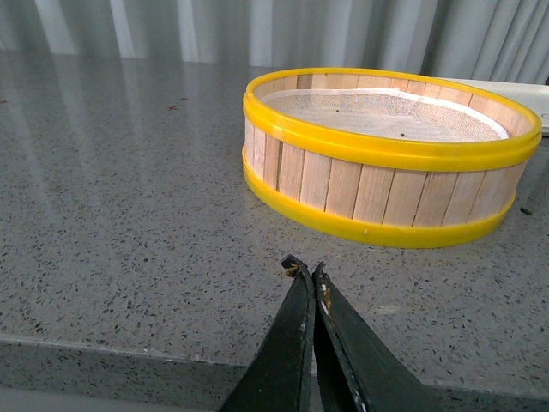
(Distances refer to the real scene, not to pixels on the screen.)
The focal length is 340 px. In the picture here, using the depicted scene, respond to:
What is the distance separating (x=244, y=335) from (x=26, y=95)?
498 mm

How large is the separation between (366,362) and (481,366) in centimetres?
11.1

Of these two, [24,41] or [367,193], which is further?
[24,41]

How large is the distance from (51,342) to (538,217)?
1.021 ft

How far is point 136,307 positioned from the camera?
6.39 inches

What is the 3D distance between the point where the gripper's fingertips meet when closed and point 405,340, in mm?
80

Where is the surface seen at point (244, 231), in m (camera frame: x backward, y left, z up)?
(-0.218, 0.019, -0.013)

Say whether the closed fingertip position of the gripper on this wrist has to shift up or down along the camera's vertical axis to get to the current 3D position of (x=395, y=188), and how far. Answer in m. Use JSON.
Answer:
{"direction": "up", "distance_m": 0.034}

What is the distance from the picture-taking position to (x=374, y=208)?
19.8 centimetres

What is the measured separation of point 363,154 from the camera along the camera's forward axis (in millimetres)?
184

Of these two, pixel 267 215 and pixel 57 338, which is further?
pixel 267 215

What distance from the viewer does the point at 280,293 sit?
0.571ft

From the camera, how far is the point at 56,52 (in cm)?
75.3

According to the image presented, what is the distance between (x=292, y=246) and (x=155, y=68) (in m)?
0.617

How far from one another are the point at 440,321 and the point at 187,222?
156 mm

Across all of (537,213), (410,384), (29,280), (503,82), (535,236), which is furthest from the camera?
(503,82)

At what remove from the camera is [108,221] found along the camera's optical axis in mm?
221

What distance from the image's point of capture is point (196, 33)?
0.692 m

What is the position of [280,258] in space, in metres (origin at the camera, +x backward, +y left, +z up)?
(-0.197, -0.003, -0.027)

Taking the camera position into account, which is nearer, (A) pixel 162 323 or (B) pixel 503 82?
(A) pixel 162 323

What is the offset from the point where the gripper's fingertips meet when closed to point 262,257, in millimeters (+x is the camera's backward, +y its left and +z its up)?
(-95, 15, -5)

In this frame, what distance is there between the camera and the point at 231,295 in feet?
0.560

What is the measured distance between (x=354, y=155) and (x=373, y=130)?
139 mm

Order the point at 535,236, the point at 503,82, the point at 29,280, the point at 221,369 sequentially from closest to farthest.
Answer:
1. the point at 221,369
2. the point at 29,280
3. the point at 535,236
4. the point at 503,82

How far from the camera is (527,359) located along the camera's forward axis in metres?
0.147

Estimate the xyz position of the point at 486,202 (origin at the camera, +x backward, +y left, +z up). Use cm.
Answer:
(-20.6, -12.9, 0.5)

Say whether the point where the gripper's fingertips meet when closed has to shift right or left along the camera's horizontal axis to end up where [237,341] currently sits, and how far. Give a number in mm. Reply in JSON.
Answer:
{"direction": "left", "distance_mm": 25}
